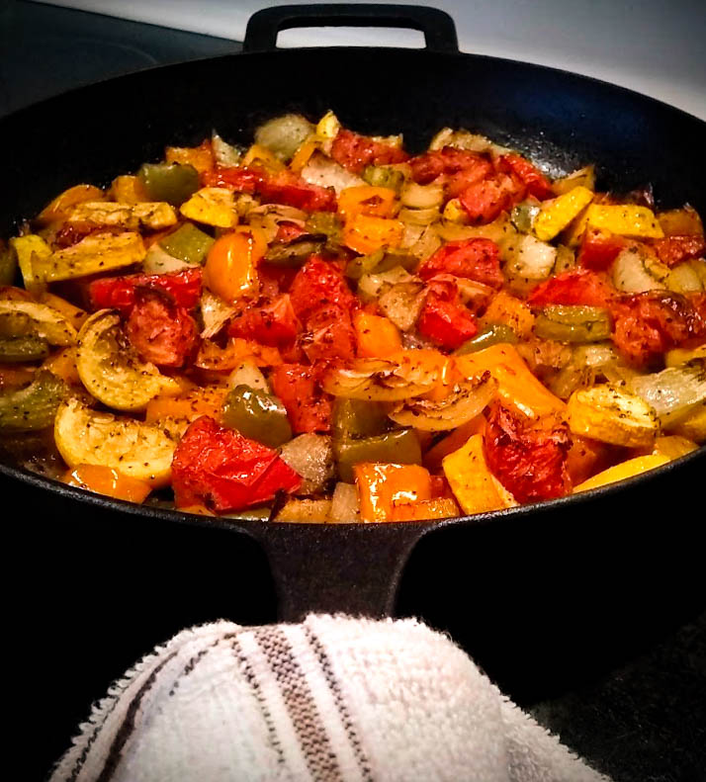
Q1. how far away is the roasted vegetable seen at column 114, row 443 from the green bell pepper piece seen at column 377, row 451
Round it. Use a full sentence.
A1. Measured in 3D, the distance from the green bell pepper piece seen at column 377, row 451 to the roasted vegetable seen at column 114, row 443 is 4 inches.

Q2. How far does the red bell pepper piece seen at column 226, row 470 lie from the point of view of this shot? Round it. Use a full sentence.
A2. In camera coordinates, the red bell pepper piece seen at column 226, row 470 has a depth of 18 inches.

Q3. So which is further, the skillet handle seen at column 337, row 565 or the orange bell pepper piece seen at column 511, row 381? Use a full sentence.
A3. Of the pair the skillet handle seen at column 337, row 565 and the orange bell pepper piece seen at column 511, row 381, the one farther out is the orange bell pepper piece.

